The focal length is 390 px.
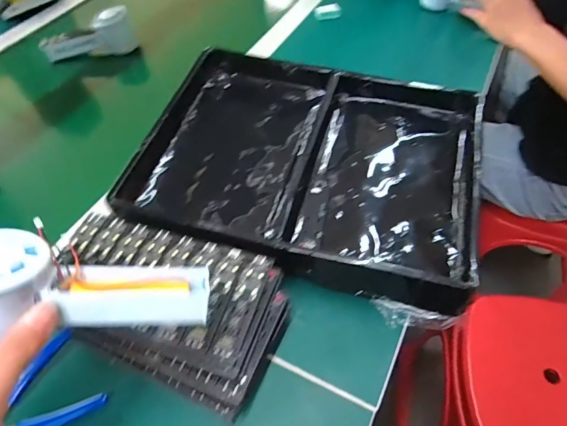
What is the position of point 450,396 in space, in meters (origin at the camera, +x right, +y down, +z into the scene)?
(0.281, 0.308, 0.655)

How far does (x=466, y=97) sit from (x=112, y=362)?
0.488 m

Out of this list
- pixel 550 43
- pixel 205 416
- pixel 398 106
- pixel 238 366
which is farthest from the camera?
pixel 550 43

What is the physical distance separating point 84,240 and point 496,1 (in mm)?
729

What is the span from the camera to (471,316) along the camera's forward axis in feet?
2.248

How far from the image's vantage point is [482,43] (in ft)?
2.207

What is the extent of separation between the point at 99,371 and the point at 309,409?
0.200 metres

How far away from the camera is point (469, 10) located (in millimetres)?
707

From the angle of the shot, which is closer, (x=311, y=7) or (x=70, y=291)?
(x=70, y=291)

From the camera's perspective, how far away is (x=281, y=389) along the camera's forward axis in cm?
35.7

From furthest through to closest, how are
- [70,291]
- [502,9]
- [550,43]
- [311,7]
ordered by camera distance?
[311,7], [502,9], [550,43], [70,291]

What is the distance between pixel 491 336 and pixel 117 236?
0.624 meters

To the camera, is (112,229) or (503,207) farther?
(503,207)

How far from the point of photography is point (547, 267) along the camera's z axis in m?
1.127

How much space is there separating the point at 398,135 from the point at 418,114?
1.80 inches

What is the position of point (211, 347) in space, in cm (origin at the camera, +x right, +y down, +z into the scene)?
(-5.8, 10.8, 31.9)

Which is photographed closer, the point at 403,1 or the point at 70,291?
the point at 70,291

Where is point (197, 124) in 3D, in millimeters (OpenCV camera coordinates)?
(-114, -117, 528)

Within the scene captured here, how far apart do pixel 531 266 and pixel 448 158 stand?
870 millimetres

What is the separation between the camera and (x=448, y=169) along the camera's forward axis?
0.451m

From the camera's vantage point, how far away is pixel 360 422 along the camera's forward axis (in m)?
0.336

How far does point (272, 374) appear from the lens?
36.5 cm

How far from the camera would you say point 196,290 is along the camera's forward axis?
26.6cm
